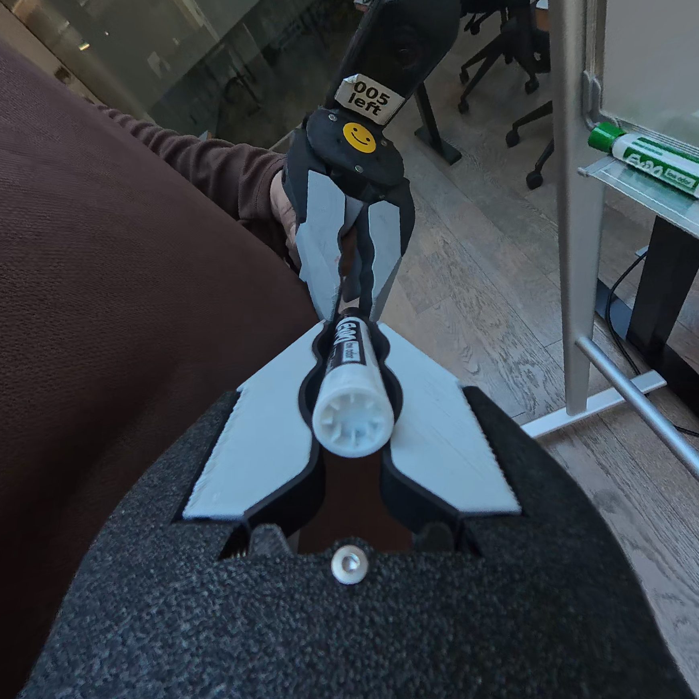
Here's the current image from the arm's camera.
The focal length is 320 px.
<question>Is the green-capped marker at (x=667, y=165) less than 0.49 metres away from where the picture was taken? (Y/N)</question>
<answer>Y</answer>
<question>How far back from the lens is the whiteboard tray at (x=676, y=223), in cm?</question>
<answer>21.4</answer>
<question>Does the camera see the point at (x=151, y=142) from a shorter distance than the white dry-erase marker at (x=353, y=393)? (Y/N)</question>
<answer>N</answer>
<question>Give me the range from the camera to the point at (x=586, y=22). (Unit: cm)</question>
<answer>25.4</answer>
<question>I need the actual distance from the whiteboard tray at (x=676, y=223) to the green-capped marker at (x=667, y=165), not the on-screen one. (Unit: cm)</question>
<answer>4.8</answer>
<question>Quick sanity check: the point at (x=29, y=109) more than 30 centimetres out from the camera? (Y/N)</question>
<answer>N</answer>
